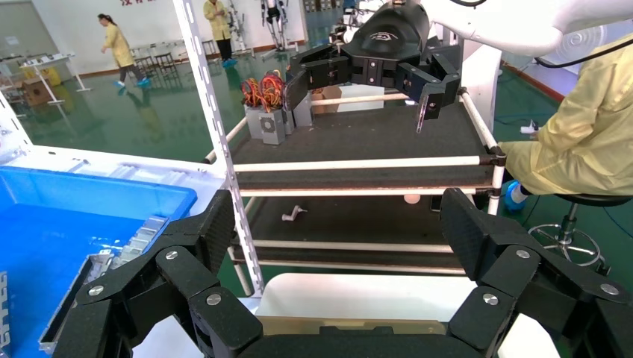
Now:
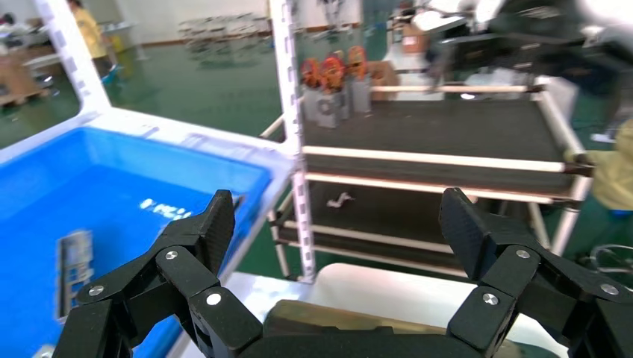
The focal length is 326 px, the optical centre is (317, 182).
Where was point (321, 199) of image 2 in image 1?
[275, 214]
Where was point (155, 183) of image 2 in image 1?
[83, 216]
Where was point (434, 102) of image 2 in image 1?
[372, 111]
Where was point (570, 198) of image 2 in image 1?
[491, 186]
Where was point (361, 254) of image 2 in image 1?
[317, 263]
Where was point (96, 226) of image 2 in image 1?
[16, 266]
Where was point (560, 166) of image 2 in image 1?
[478, 159]
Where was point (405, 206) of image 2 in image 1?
[357, 211]
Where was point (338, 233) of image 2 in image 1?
[293, 245]
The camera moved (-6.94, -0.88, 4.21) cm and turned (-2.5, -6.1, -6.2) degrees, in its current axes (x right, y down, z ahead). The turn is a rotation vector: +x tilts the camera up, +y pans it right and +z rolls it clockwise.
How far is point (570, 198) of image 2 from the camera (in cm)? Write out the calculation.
Match in image 1: (491, 186)
Lens distortion: small
With the camera's turn undone = (491, 186) rotated by (2.5, 6.1, 6.2) degrees = (537, 194)
Parallax in x = 537 - 570 = -33 px
Pixels from centre = 537 - 317 = 220 px
Depth = (focal length * move right - pixels from centre * move ahead) / parallax = (326 * (-6.94) - 220 * 4.21) / (-33) = (-2262.44 - 926.2) / (-33) = -3188.64 / (-33) = 96.6 cm
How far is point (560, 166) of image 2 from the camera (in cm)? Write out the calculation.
Match in image 1: (478, 159)
Lens distortion: small
With the camera's turn undone = (478, 159) rotated by (2.5, 6.1, 6.2) degrees = (527, 163)
Parallax in x = 527 - 560 = -33 px
Pixels from centre = 527 - 317 = 210 px
Depth = (focal length * move right - pixels from centre * move ahead) / parallax = (326 * (-6.94) - 210 * 4.21) / (-33) = (-2262.44 - 884.1) / (-33) = -3146.54 / (-33) = 95.3 cm
